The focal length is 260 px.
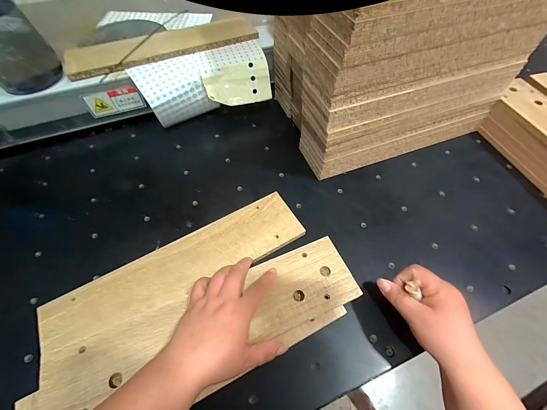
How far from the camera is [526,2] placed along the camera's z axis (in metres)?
0.335

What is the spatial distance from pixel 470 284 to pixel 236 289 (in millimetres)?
336

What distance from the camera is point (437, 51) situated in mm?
347

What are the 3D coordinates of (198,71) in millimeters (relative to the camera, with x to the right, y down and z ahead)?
(-141, -252, 486)

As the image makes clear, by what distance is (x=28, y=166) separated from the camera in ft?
1.541

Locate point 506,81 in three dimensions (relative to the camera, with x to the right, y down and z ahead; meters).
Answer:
(0.407, -0.216, 0.451)

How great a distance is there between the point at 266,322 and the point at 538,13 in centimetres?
55.6

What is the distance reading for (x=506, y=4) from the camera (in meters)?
0.326

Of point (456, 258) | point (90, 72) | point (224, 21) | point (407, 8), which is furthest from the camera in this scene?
point (224, 21)

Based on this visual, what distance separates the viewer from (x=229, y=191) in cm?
46.3

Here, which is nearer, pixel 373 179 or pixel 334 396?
pixel 334 396

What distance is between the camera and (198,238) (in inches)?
15.79

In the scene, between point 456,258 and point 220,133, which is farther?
point 220,133

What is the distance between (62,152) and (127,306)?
0.349m

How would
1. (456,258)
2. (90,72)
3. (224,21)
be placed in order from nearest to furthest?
(456,258) → (90,72) → (224,21)

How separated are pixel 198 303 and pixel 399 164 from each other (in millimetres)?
432

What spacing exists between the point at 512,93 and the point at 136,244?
735mm

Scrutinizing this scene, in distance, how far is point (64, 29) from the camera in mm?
576

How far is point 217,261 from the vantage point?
0.374 meters

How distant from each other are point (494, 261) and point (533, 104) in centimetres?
32.0

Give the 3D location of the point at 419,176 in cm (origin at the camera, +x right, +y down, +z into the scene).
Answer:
(27.2, -5.4, 48.2)

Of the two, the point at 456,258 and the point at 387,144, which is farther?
the point at 387,144

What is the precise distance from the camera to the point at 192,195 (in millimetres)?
458
